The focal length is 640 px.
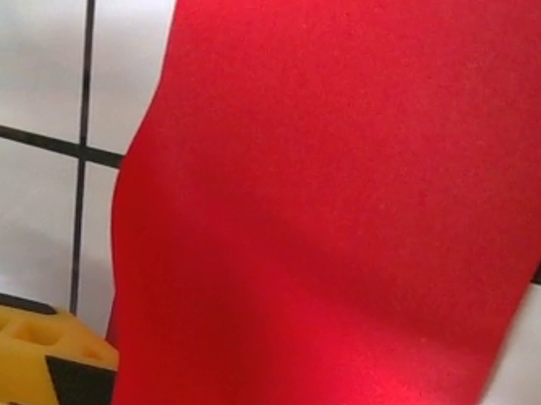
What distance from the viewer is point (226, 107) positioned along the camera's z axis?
140 mm

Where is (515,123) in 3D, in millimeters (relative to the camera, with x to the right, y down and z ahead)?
(37, -12, 103)

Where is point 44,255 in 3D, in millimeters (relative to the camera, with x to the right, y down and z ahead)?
(-71, 17, 194)

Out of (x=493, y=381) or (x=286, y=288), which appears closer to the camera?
(x=493, y=381)

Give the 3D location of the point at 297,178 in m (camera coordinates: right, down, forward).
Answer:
(0.005, -0.005, 0.129)

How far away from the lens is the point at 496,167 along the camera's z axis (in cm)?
10.4

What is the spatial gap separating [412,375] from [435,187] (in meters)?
0.03

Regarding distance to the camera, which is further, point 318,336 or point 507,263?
point 318,336

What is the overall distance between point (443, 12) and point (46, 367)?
0.321 feet

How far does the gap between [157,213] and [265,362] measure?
4.6 centimetres

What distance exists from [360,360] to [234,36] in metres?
0.07

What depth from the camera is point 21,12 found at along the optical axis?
0.634ft

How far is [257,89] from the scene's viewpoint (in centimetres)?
13.5

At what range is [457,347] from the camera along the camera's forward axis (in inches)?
4.28

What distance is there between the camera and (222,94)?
0.14 m

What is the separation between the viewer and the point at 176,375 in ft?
0.49

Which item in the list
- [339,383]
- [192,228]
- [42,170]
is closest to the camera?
[339,383]

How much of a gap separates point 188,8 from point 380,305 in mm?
79

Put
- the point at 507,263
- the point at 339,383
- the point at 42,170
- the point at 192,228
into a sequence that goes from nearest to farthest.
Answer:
1. the point at 507,263
2. the point at 339,383
3. the point at 192,228
4. the point at 42,170

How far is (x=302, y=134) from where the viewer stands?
0.13 m

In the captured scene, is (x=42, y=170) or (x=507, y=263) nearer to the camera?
(x=507, y=263)

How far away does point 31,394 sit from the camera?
0.12 meters
